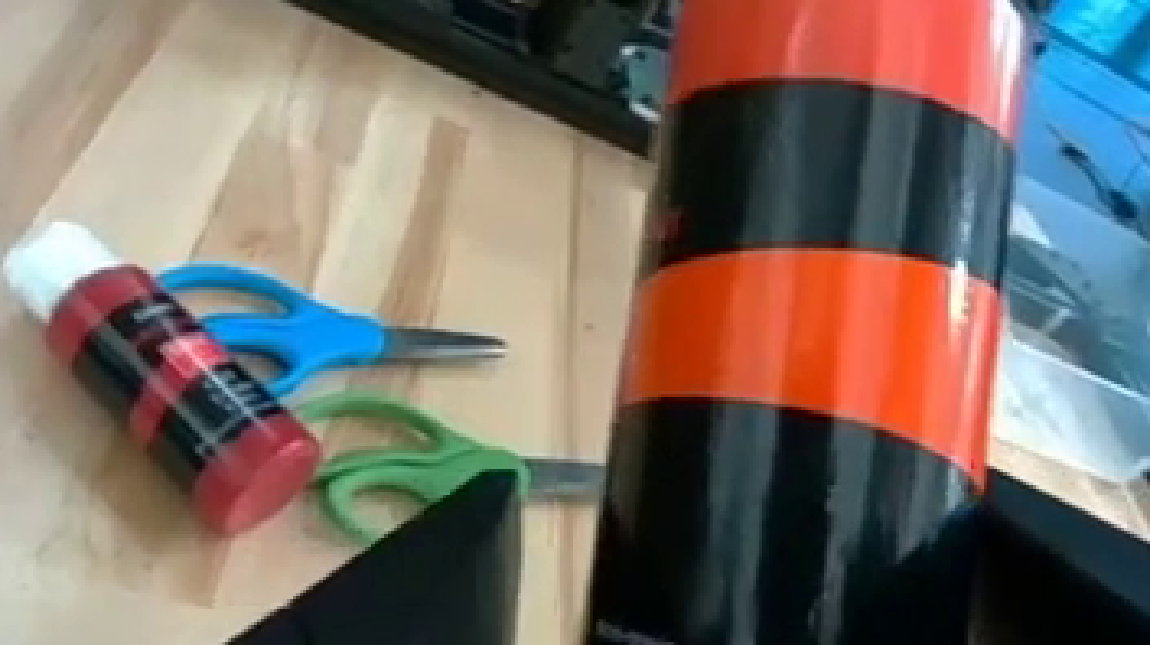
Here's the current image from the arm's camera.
How wide should I open the fingers to get around the bottle at (x=213, y=428)? [m] Round it.

A gripper closing on the bottle at (x=213, y=428) needs an opening of about 0.03m.

how long the bottle at (x=213, y=428) in real life
[m] Round it.

The true length of the bottle at (x=213, y=428), not its pixel size, is 0.10m.

